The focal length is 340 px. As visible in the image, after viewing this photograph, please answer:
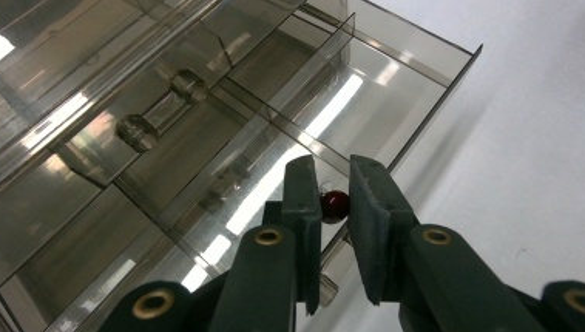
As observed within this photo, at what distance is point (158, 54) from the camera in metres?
0.11

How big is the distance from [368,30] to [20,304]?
239 mm

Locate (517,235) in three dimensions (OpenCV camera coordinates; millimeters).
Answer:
(115, 35, 166)

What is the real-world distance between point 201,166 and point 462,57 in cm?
15.5

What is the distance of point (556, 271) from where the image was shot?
156mm

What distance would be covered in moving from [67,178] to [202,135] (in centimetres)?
11.0

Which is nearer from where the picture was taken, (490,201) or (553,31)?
(490,201)

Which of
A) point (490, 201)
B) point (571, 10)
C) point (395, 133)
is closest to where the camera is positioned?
point (490, 201)

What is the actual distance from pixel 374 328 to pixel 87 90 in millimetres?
153

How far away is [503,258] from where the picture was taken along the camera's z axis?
0.16 metres

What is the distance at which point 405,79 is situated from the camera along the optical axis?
219 millimetres

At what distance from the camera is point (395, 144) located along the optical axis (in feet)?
0.65

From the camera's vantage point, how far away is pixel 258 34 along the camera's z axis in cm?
14.9

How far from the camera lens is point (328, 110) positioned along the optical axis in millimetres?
217

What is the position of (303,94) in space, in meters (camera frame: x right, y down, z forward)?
(0.007, -0.045, 0.213)

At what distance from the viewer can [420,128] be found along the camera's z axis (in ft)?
0.44

